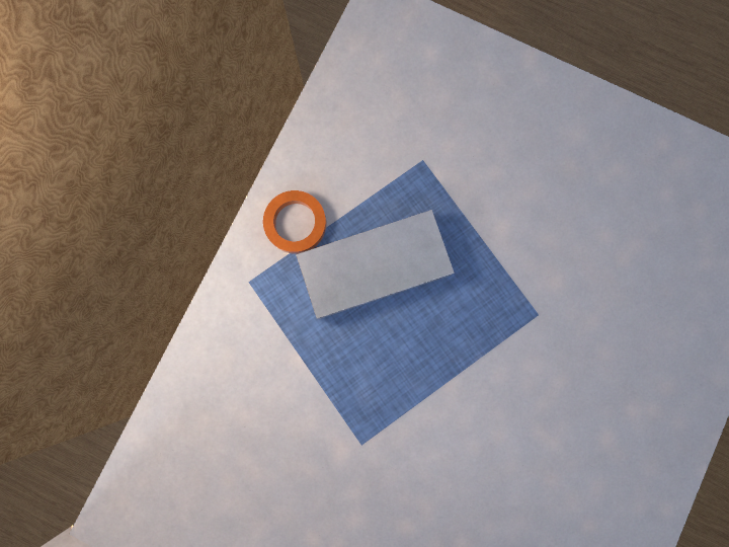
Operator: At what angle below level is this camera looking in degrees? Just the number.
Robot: 84
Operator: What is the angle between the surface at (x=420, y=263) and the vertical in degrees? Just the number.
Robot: 90
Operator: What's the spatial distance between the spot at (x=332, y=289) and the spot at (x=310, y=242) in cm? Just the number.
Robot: 10
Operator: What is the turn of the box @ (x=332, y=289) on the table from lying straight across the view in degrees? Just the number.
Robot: 18
